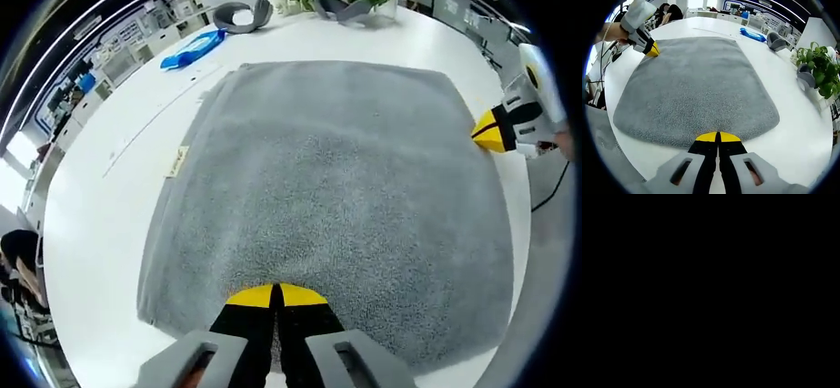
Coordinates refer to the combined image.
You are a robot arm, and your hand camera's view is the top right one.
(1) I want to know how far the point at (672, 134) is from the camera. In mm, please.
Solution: 108
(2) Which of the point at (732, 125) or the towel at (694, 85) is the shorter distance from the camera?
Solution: point at (732, 125)
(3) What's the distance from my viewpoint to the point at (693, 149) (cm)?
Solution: 6.6
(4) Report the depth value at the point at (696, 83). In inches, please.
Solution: 6.3
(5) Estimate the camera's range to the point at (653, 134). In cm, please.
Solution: 10.1
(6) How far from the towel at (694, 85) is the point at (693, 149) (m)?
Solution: 0.116
